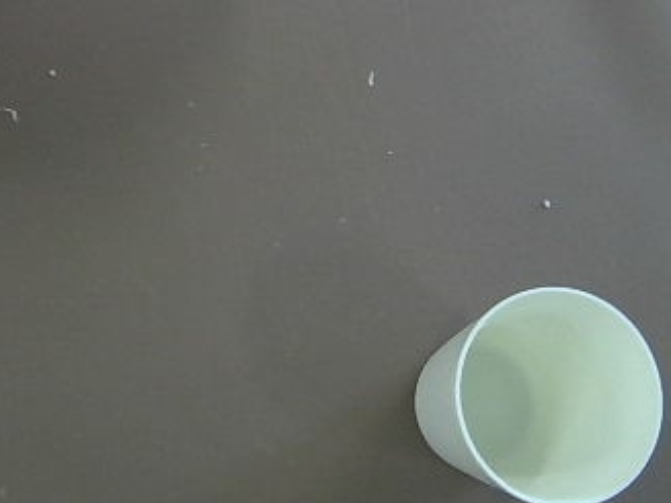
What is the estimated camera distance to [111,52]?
1.384 feet

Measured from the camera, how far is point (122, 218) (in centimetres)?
40.7

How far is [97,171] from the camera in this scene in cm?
40.9

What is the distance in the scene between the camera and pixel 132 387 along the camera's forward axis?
393 mm

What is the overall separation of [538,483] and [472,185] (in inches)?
5.28

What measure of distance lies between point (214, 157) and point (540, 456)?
0.625ft

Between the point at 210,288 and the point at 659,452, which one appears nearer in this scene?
the point at 210,288

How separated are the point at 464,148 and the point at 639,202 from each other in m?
0.087

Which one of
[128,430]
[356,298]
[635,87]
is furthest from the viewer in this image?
[635,87]

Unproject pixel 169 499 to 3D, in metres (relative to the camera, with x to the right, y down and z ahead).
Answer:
(-0.067, 0.100, 0.388)

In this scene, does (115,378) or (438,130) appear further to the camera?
(438,130)

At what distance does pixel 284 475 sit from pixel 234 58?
186 mm

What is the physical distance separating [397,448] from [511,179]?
135 mm

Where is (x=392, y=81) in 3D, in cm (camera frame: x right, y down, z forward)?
(2.7, -8.0, 44.8)

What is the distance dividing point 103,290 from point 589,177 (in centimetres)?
23.1

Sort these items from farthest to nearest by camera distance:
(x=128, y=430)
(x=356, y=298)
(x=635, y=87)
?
(x=635, y=87) → (x=356, y=298) → (x=128, y=430)

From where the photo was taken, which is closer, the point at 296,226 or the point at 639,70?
the point at 296,226

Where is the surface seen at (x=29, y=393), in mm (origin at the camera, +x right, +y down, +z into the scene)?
(-125, 58, 384)

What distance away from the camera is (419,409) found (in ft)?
1.337

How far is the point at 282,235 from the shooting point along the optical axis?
0.421 meters

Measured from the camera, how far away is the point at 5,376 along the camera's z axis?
1.257 ft

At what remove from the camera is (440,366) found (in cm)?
38.0

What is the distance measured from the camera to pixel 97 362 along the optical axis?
0.393m
